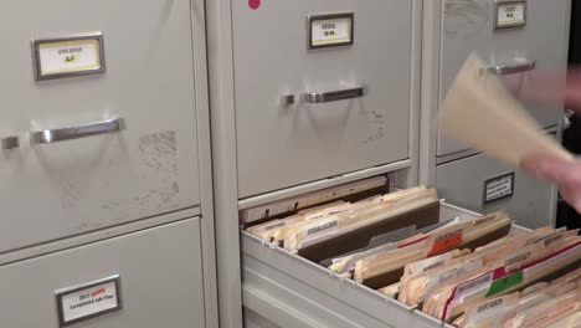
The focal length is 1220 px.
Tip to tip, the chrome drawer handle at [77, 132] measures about 0.11 m.
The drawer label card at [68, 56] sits 1.35 m from the camera.
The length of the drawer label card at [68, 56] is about 0.08 m.
